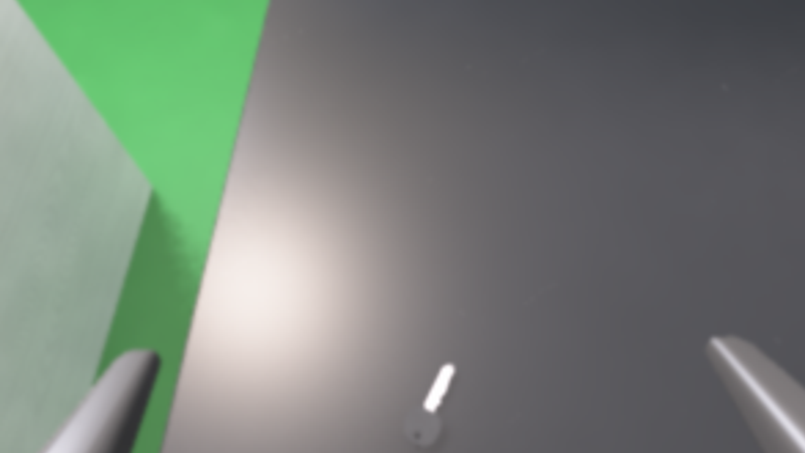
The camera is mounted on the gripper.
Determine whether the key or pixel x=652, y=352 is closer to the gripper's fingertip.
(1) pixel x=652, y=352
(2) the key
2
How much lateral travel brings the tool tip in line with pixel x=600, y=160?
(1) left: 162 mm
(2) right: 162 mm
2
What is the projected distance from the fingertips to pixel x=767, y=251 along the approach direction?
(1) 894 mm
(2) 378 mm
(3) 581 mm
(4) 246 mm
4
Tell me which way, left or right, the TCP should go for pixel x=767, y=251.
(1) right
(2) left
1
